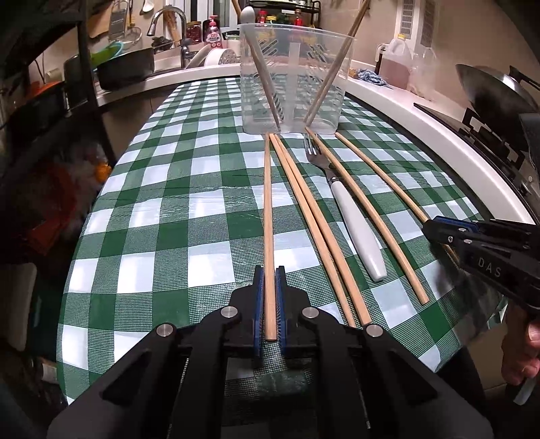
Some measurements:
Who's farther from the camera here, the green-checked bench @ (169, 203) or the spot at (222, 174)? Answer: spot at (222, 174)
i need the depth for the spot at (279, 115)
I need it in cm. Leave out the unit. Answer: 25.2
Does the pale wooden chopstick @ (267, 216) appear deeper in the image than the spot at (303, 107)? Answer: No.
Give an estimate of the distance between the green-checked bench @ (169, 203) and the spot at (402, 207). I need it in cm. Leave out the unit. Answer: 22.4
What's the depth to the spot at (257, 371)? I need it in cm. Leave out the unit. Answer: 8.9
